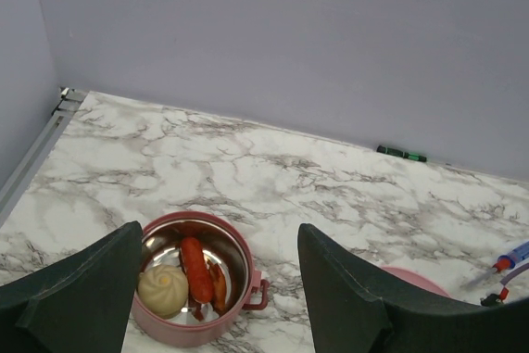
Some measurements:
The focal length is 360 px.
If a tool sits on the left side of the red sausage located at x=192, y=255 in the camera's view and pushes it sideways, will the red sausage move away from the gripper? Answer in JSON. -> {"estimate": "no"}
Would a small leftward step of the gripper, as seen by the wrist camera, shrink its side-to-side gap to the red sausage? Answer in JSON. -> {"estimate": "yes"}
